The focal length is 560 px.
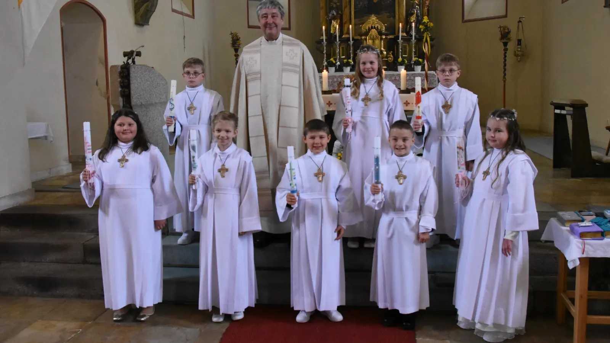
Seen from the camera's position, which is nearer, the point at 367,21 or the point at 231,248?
the point at 231,248

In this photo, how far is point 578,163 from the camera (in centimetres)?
677

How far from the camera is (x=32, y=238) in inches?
196

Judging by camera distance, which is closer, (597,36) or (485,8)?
(597,36)

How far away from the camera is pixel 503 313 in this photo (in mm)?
3461

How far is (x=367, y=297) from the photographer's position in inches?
161

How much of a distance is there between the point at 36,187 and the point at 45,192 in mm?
366

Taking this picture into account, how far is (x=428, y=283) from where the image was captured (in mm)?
4070

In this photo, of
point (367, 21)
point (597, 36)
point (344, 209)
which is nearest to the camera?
point (344, 209)

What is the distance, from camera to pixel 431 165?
12.2 ft

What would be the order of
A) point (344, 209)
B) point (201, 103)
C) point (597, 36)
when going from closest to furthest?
1. point (344, 209)
2. point (201, 103)
3. point (597, 36)

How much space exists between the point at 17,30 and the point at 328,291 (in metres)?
4.25

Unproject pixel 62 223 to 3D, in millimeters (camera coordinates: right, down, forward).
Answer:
(-2213, 475, 5090)

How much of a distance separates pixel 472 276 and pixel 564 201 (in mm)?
2274

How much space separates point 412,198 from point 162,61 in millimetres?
6706

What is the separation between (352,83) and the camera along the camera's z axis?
4.28 m

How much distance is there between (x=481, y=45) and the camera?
12.1 metres

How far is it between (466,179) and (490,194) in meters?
0.18

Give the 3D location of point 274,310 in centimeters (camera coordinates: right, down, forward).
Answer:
(-22, 102, 407)

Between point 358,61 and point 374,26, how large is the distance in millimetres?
7639

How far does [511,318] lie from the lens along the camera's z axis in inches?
135

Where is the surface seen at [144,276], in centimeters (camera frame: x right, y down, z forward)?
(-111, 72, 385)
